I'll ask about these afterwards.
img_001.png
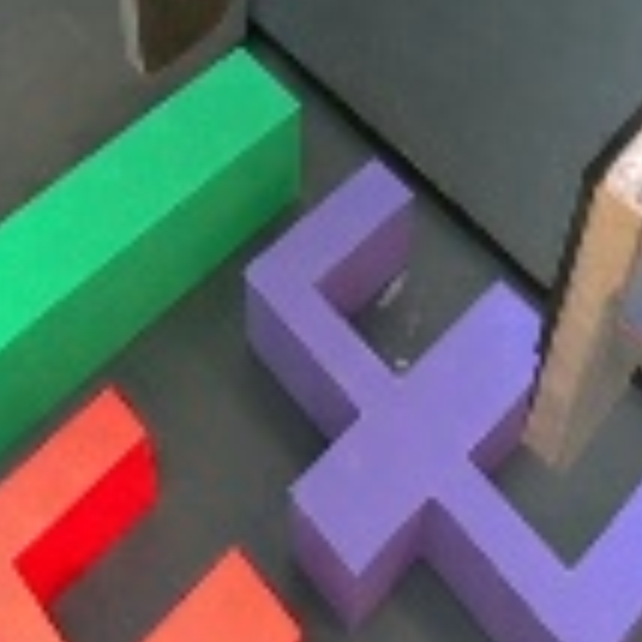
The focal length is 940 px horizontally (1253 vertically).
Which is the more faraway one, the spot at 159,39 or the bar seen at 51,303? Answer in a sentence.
The more distant is the bar seen at 51,303.
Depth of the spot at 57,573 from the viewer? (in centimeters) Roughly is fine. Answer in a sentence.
I'd say 30 cm.
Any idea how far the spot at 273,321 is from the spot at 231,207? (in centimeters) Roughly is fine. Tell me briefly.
Roughly 5 cm in a straight line.
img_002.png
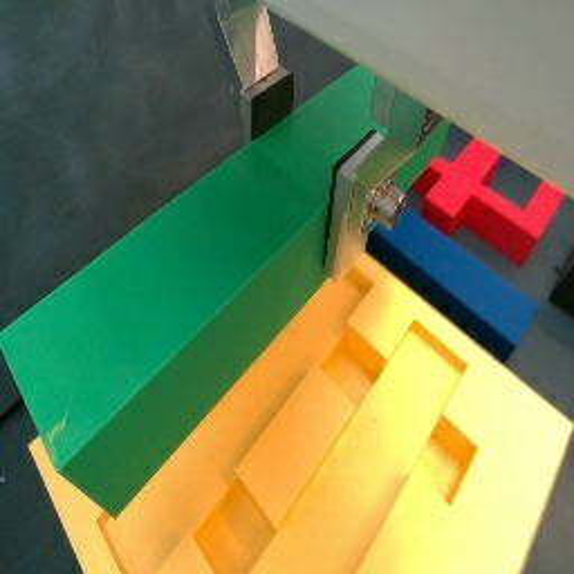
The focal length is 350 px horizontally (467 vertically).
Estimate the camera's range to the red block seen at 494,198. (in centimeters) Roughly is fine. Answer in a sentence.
The red block seen at 494,198 sits about 33 cm away.
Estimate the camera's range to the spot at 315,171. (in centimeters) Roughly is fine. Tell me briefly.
Roughly 12 cm from the viewpoint.
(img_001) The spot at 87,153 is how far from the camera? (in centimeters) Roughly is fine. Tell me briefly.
Maybe 39 cm.
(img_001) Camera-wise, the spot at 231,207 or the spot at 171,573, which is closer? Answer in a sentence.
I'd say the spot at 171,573.
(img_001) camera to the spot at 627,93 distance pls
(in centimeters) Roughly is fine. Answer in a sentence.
The camera is 35 cm from the spot at 627,93.
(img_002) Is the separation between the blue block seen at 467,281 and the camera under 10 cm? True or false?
False.
